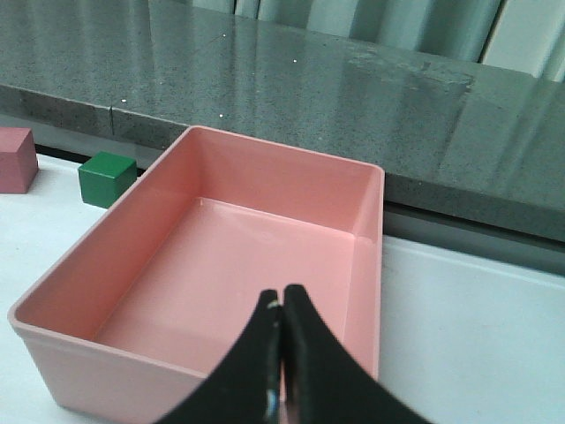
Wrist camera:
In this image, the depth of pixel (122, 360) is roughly 27.2 cm.
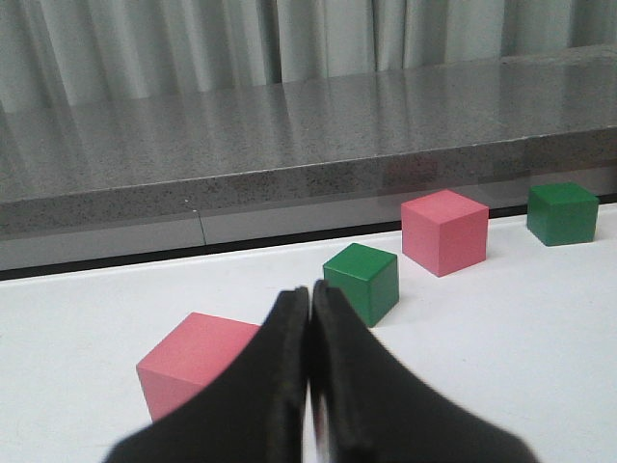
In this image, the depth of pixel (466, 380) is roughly 34.9 cm.
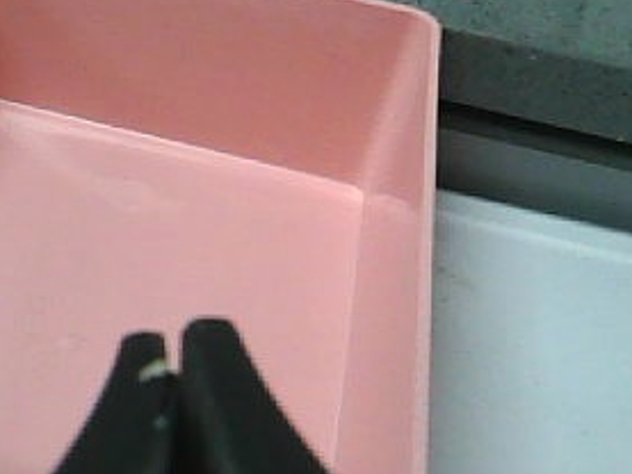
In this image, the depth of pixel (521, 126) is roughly 55.3 cm.
